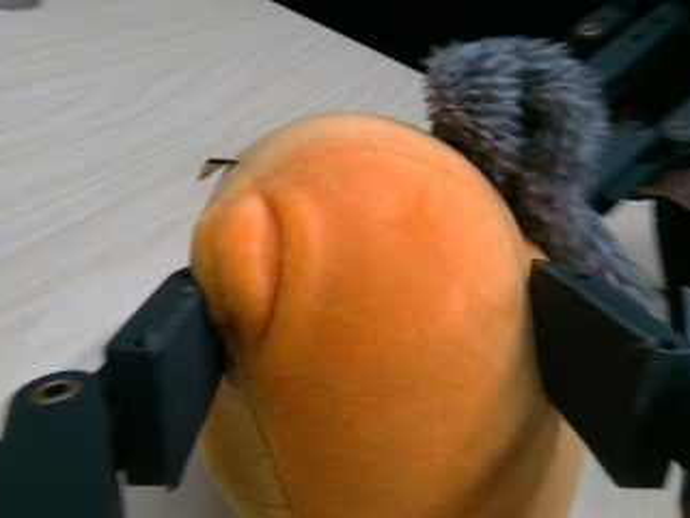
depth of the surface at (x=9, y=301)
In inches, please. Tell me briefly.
Close to 6.9 in.
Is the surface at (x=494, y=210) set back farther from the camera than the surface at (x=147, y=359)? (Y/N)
Y
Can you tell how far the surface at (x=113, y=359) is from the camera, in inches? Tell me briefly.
Close to 2.6 in.
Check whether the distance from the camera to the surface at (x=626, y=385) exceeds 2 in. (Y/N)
Y
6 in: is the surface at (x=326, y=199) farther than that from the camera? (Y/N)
N
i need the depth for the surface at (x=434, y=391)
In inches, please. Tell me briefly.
3.1 in.
